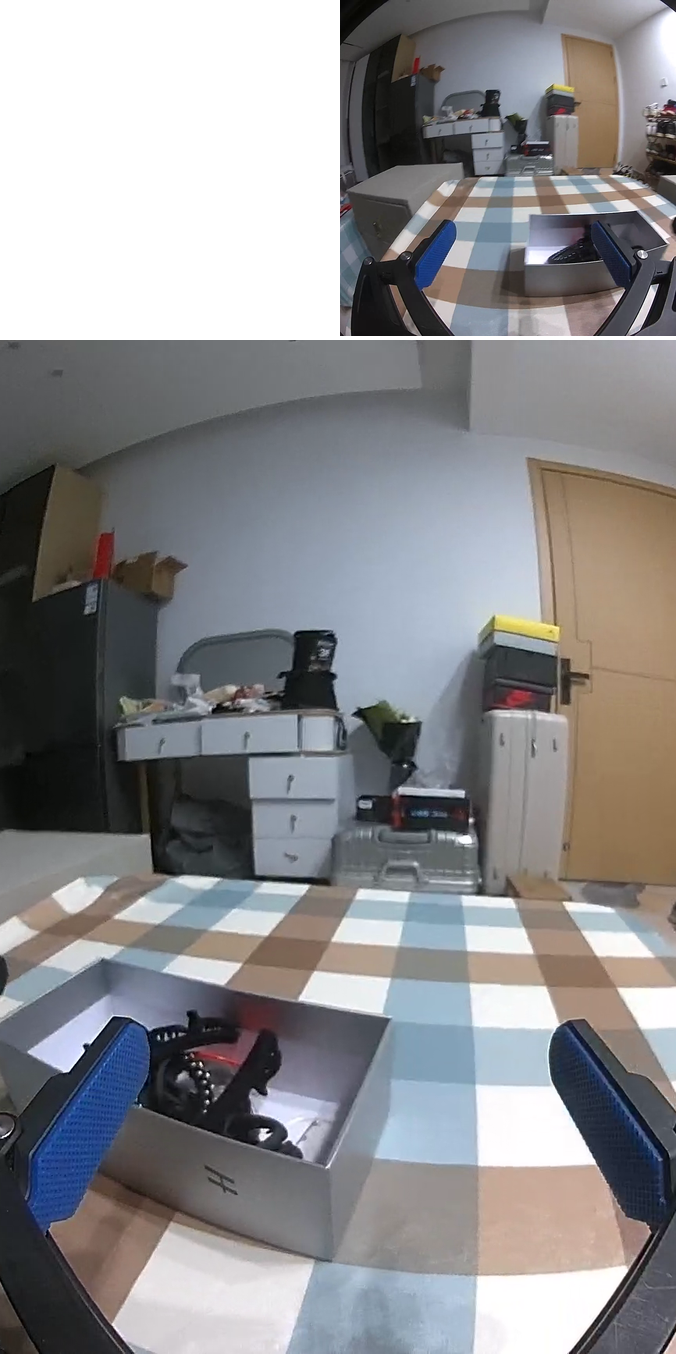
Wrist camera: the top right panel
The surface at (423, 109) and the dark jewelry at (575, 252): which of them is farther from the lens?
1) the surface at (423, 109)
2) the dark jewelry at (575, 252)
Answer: 1
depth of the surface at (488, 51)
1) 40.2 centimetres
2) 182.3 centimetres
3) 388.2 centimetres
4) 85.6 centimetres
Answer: 2
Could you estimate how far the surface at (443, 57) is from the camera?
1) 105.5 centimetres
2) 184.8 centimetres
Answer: 2
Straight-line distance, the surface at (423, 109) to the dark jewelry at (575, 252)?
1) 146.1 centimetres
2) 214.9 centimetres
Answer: 2
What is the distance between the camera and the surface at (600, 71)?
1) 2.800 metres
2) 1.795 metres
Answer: 2
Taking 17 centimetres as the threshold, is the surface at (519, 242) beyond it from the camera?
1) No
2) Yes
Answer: 2
